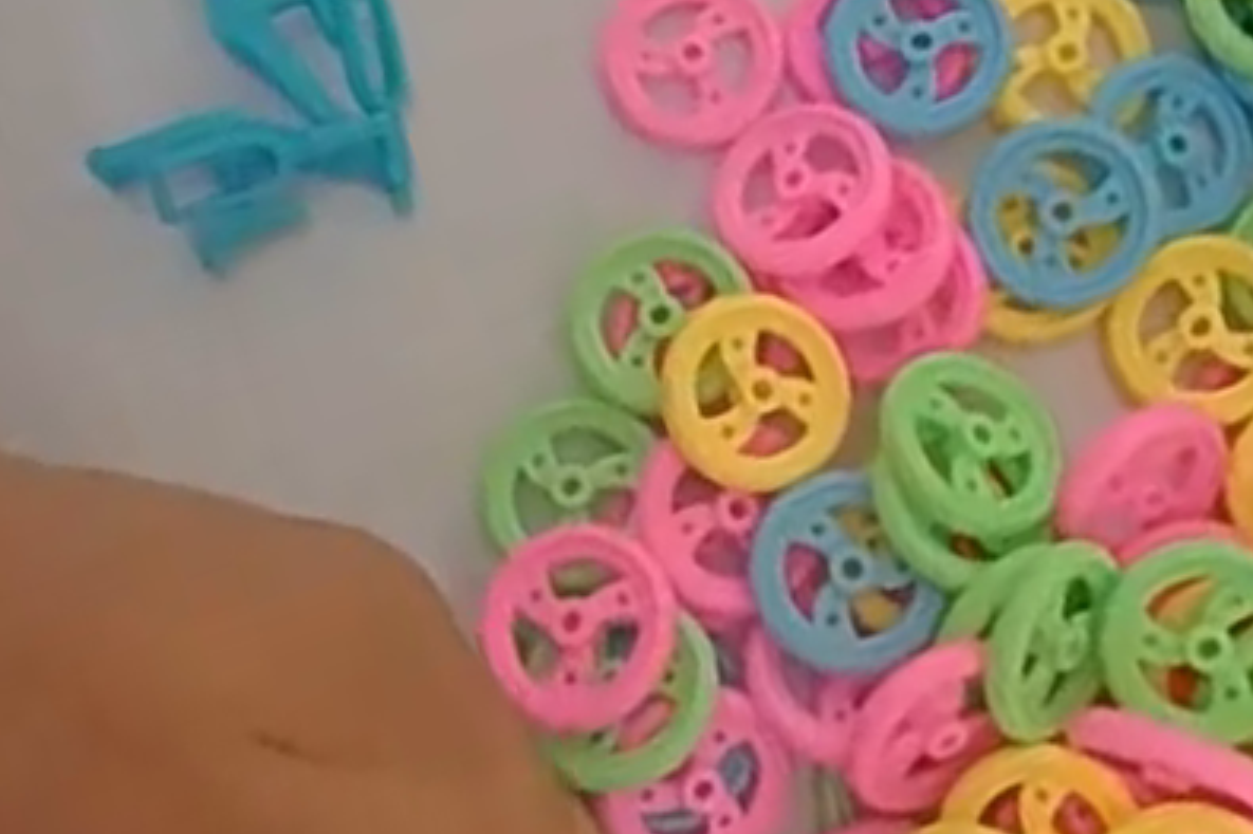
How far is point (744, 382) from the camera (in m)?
0.287
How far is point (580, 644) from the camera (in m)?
0.277
